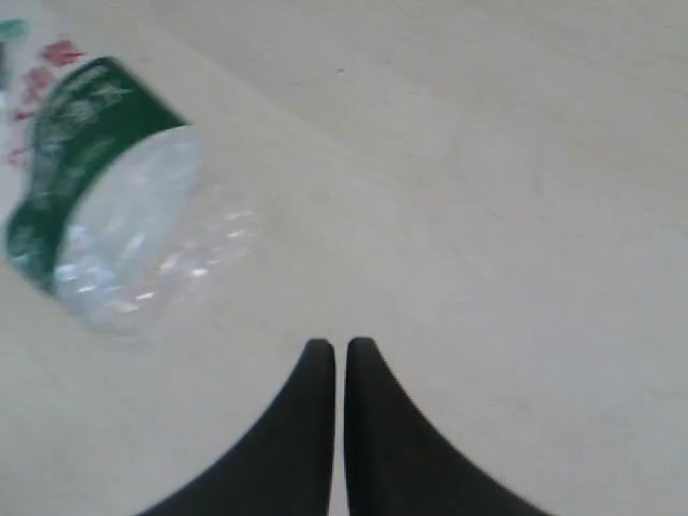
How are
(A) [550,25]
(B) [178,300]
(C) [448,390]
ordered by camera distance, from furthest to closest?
(B) [178,300] → (C) [448,390] → (A) [550,25]

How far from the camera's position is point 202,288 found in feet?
0.88

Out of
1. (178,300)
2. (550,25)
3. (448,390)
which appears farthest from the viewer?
(178,300)

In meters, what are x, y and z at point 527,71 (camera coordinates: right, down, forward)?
(0.073, -0.065, 0.212)

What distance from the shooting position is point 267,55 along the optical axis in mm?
244

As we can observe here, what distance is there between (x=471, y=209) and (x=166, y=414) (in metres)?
0.19

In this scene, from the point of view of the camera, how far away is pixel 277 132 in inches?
9.70

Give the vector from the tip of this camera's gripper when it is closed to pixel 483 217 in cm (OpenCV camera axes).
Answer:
(6.0, -3.9, 10.3)

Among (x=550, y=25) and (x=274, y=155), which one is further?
(x=274, y=155)

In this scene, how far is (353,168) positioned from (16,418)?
24.9 cm

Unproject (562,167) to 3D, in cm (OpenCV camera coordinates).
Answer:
(8.8, -2.7, 21.2)

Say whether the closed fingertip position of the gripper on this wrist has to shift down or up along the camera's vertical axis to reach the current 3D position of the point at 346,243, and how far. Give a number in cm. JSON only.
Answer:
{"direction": "up", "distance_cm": 2.8}

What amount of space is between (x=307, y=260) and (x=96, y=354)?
0.443 ft

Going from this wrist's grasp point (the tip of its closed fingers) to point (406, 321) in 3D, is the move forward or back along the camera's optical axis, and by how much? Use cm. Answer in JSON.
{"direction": "forward", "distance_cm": 11.8}

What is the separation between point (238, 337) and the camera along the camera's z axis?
0.26 meters

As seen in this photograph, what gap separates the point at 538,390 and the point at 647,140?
4.29 inches

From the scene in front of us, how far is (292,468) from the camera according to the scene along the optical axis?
69 millimetres

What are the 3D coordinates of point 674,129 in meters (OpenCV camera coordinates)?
(0.124, -0.039, 0.199)

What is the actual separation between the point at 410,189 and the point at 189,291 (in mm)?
123

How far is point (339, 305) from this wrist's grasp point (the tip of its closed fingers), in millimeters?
127

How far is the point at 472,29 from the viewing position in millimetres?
216

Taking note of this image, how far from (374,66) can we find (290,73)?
39mm

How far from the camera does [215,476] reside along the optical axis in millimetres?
66

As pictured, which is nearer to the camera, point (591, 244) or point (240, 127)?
point (591, 244)

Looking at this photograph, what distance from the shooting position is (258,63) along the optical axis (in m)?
0.25

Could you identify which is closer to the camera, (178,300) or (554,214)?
(554,214)

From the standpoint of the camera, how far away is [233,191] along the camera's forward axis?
0.841 feet
